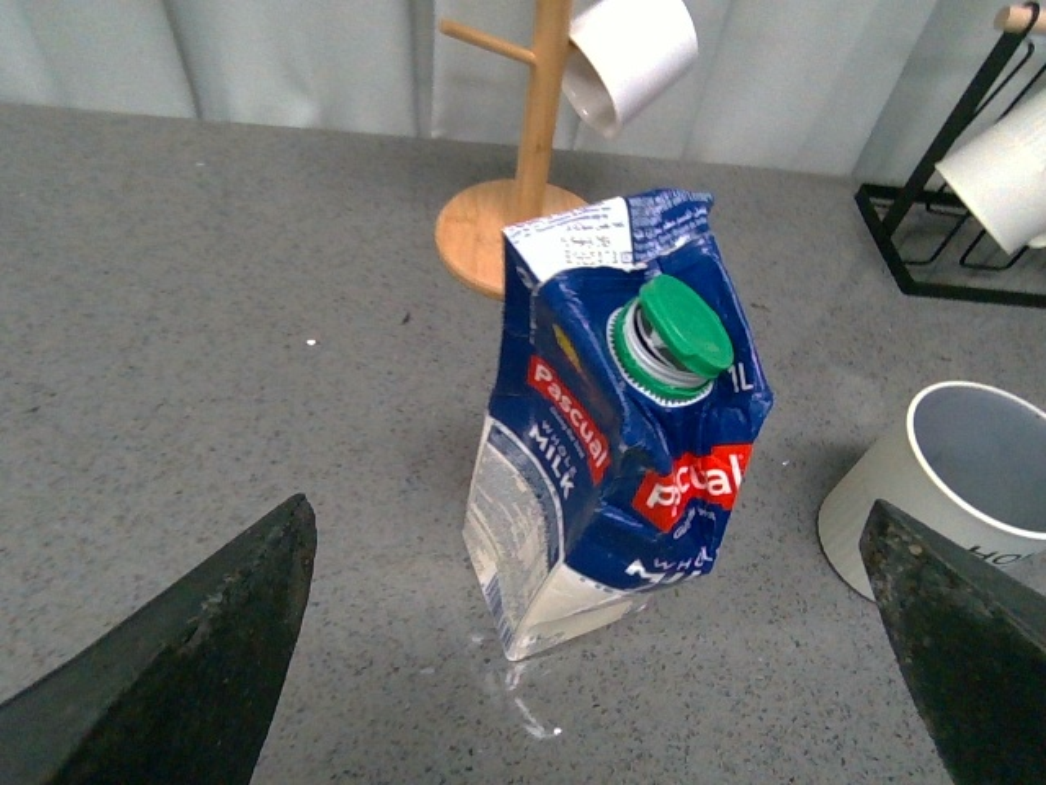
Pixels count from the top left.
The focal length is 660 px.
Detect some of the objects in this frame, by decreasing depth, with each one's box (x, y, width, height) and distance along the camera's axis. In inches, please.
black wire dish rack: [855, 3, 191, 304], 21.2 in
wooden mug tree: [435, 0, 150, 298], 18.4 in
white mug: [936, 90, 110, 163], 16.4 in
white mug: [562, 0, 136, 137], 14.5 in
white mug: [819, 381, 227, 218], 12.9 in
blue milk carton: [464, 190, 309, 471], 6.5 in

